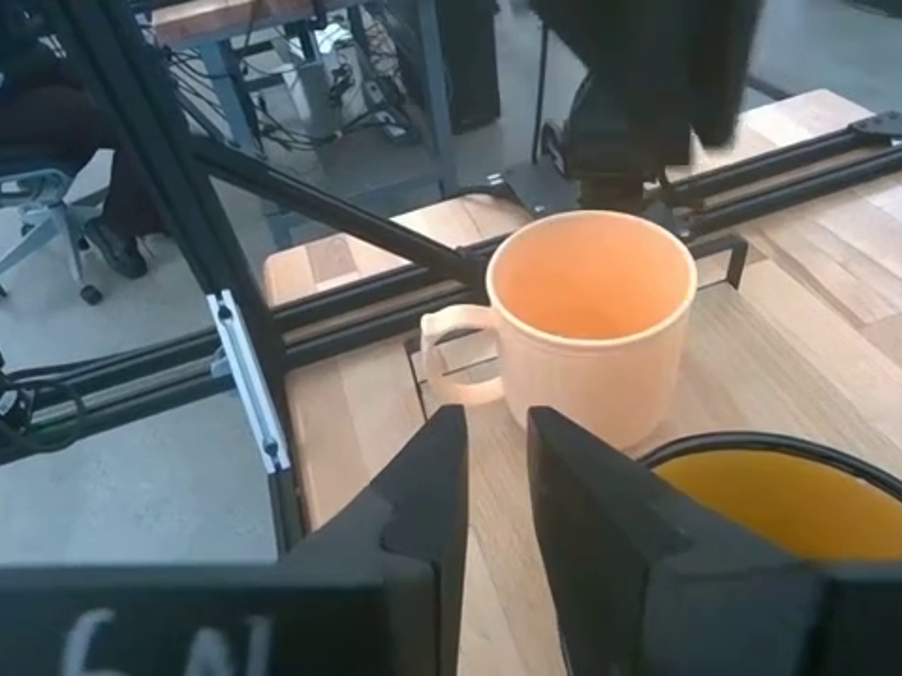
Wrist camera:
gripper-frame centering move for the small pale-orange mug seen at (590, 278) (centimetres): right 6.0 and down 2.3
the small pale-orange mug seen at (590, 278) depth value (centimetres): 30.0
